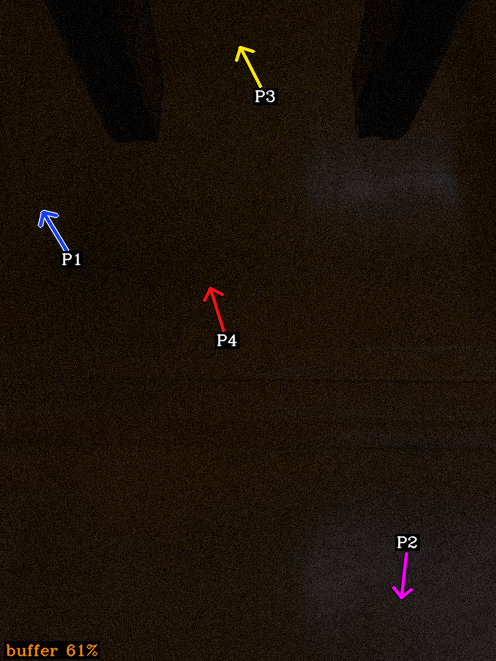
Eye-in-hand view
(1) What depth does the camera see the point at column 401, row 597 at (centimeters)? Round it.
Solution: 20 centimetres from the camera.
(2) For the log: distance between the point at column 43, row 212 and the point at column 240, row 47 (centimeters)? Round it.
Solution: Around 19 centimetres, point to point.
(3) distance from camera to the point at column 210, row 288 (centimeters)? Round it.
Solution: Approximately 26 centimetres.
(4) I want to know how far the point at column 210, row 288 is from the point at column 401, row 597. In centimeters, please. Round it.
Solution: They're about 18 centimetres apart.
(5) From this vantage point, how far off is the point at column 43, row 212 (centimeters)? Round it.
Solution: Looks like 28 centimetres.
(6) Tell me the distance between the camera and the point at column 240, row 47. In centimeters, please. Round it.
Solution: Around 33 centimetres.
